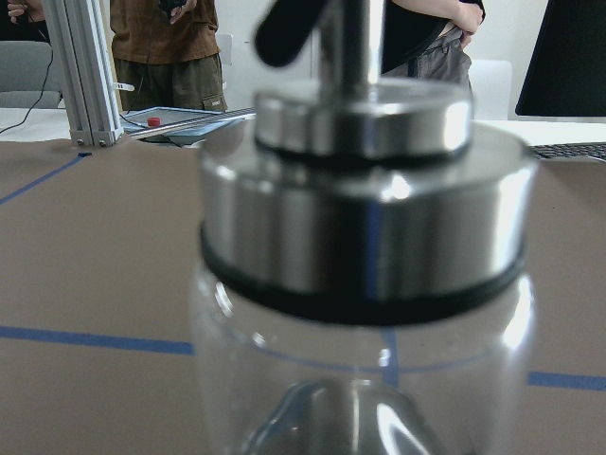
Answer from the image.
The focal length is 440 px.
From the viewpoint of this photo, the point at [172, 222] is 0.417 m away.
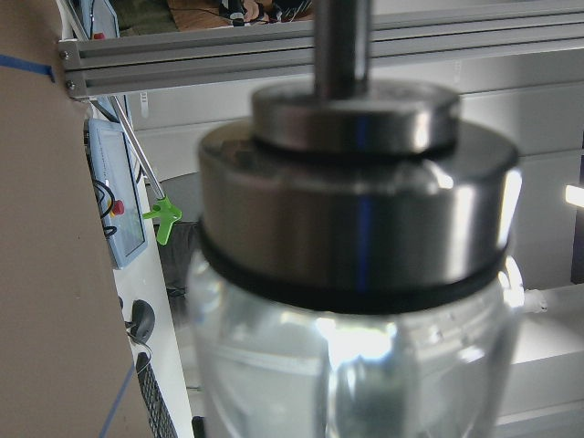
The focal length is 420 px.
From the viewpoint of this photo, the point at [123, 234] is 0.869 m away.
